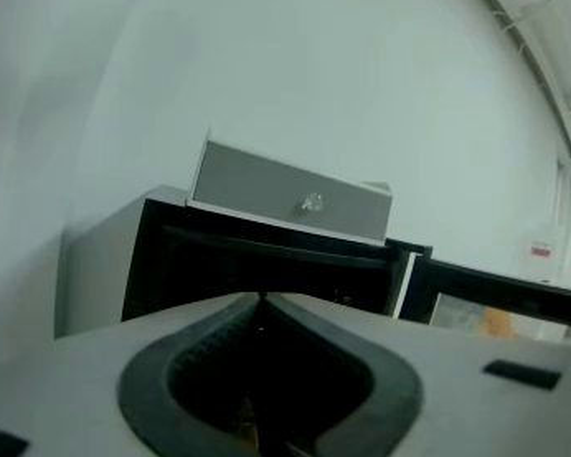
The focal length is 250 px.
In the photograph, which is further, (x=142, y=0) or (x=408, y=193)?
(x=408, y=193)

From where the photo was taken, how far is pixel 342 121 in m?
0.688

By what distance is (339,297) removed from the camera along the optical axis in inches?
15.31

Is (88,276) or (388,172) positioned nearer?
(88,276)

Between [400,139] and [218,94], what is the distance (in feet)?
2.101

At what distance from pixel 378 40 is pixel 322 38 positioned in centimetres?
24.6

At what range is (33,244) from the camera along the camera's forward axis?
0.372m

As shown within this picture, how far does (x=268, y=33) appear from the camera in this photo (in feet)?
1.711

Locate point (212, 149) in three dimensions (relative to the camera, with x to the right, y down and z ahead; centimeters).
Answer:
(-6.8, -7.2, 21.4)

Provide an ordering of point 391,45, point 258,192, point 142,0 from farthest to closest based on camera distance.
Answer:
point 391,45 > point 142,0 > point 258,192

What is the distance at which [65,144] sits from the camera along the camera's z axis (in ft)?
1.180

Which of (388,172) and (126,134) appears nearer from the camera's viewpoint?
(126,134)

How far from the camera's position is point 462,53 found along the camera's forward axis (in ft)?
2.969

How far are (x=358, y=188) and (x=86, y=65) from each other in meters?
0.558

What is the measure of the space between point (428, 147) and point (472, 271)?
0.765m

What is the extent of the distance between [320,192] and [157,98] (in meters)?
0.446

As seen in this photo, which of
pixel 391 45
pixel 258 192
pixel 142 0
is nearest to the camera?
pixel 258 192

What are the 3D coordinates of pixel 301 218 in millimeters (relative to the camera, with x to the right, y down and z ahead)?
(17, -10, 264)

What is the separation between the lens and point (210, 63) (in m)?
0.483

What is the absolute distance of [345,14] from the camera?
601 mm

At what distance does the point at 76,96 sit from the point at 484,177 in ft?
5.546

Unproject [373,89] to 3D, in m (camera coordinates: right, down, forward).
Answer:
(0.301, -0.437, 0.713)

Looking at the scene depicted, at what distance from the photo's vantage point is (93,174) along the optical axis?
433 millimetres
